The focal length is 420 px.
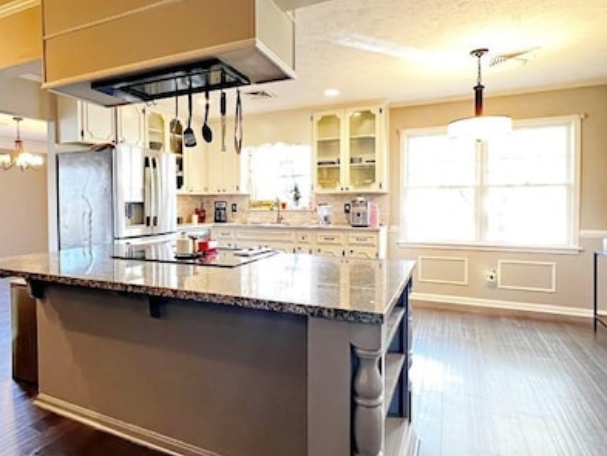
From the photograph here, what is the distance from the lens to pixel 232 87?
2129 millimetres

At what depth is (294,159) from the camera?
5.59 m

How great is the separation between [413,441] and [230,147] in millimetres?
4376

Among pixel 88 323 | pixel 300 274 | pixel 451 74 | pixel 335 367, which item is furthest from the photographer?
pixel 451 74

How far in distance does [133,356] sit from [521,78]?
4374 mm

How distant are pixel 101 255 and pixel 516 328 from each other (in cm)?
389

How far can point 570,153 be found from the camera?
4858mm

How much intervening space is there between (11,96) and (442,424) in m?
4.23

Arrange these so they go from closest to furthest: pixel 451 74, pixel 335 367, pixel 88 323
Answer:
pixel 335 367 < pixel 88 323 < pixel 451 74

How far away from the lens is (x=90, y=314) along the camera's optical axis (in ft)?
7.23

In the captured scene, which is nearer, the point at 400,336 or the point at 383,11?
the point at 400,336

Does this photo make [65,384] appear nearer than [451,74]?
Yes

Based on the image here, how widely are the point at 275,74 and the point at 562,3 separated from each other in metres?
1.99

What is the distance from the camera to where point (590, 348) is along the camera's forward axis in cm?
386

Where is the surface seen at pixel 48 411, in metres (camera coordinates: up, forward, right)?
(-1.10, 2.33, -1.54)

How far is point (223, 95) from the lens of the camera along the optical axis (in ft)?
7.02

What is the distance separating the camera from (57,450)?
199cm

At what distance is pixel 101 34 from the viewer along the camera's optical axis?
6.10ft

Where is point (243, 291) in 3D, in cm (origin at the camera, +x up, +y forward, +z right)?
(-23, 149, -23)

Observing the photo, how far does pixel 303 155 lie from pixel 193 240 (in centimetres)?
335

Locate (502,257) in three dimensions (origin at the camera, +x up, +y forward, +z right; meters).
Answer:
(-0.32, 5.03, 2.17)

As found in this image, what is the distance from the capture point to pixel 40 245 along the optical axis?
748cm
